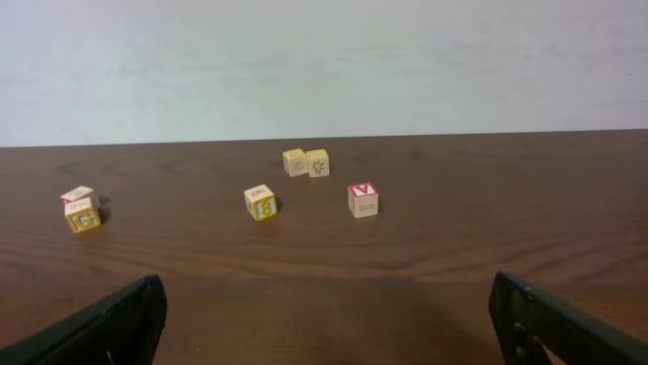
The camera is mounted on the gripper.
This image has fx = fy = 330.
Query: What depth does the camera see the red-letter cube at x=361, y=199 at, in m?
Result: ~0.387 m.
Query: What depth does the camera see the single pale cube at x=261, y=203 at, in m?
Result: ~0.399 m.
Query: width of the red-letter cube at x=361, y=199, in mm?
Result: ~35 mm.
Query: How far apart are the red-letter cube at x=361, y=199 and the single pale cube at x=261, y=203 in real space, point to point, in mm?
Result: ~121 mm.
